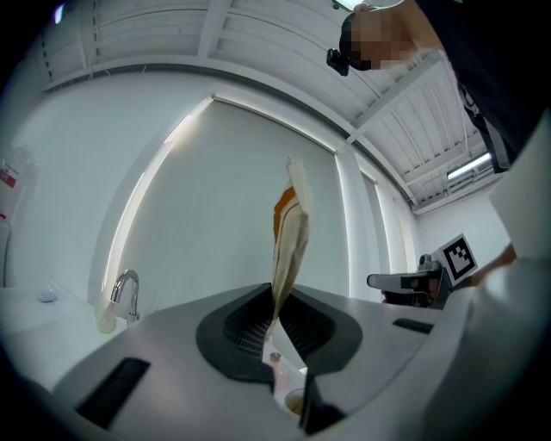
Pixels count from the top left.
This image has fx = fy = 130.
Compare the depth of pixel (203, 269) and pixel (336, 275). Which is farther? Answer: Pixel (336, 275)
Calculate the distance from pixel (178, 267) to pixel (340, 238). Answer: 120.1 cm
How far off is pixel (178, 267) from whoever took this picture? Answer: 52.8 cm
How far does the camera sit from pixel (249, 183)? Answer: 85.3 cm
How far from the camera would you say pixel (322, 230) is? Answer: 102.0 cm
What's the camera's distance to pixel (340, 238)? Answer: 109.6 cm
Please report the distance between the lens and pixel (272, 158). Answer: 103.1 cm
